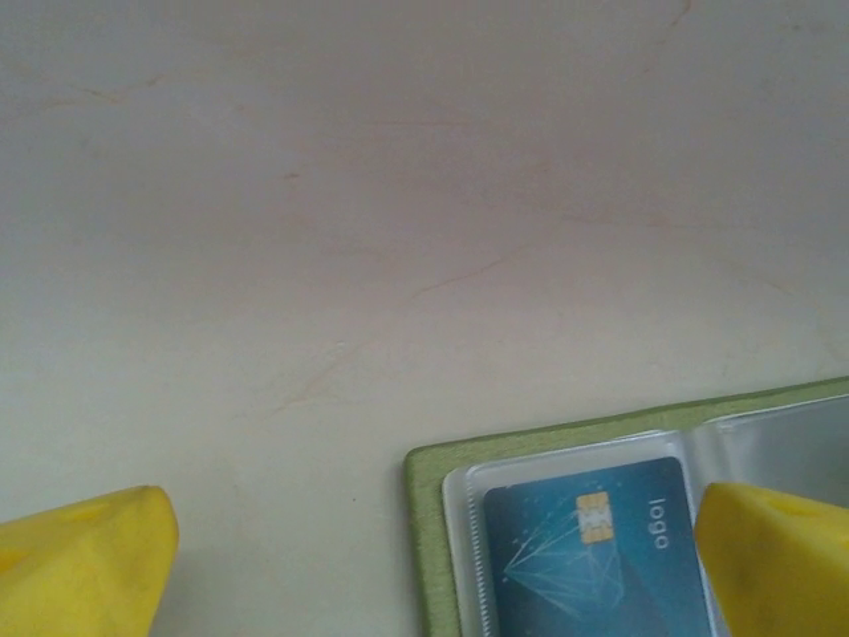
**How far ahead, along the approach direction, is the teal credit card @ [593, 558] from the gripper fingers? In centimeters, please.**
1.7 centimeters

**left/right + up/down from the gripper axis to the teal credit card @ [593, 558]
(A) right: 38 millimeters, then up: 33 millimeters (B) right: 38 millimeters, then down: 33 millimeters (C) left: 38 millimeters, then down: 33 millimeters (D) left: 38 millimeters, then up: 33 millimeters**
B

